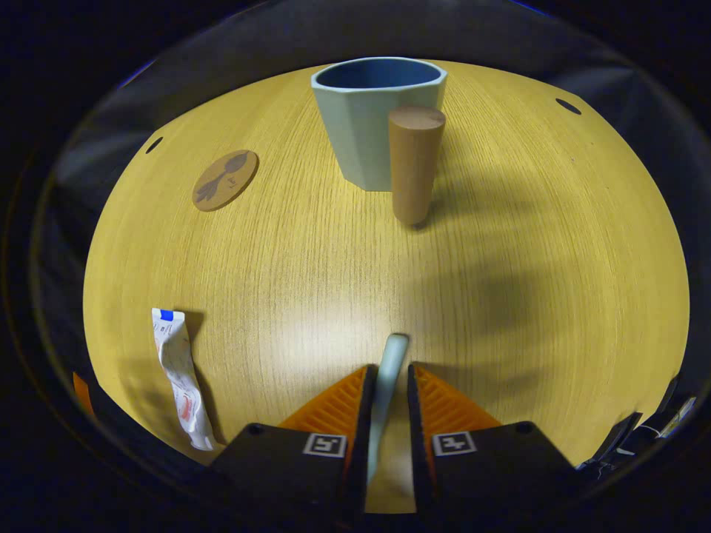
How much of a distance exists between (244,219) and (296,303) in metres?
0.098

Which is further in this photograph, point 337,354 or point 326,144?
point 326,144

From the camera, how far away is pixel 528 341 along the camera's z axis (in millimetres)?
122

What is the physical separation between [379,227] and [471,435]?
5.82 inches

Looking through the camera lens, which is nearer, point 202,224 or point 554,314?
point 554,314

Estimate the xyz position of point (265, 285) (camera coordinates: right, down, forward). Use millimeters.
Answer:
(-66, 15, 166)

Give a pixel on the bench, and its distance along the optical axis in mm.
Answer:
(301, 252), 169 mm

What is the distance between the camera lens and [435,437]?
58 mm

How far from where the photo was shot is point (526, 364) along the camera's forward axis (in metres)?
0.118

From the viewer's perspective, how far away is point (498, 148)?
0.169 m

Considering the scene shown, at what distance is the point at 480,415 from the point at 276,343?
0.135 meters

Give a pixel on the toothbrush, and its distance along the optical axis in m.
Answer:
(388, 370), 0.128 m

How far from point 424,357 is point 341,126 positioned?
0.539 ft

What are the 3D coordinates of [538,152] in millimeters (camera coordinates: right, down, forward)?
(178, -136, 162)

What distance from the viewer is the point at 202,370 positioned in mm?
156

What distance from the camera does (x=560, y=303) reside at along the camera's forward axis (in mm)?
124

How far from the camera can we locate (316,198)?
18.1cm

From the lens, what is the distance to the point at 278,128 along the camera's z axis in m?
0.222

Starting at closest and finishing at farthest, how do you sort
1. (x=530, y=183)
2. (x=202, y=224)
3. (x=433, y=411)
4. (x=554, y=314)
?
(x=433, y=411), (x=554, y=314), (x=530, y=183), (x=202, y=224)
